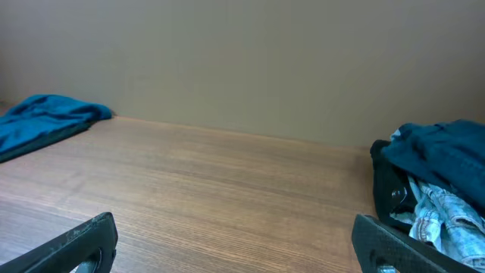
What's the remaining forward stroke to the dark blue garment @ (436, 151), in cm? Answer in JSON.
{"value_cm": 22.6}

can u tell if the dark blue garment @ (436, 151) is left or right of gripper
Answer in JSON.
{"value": "right"}

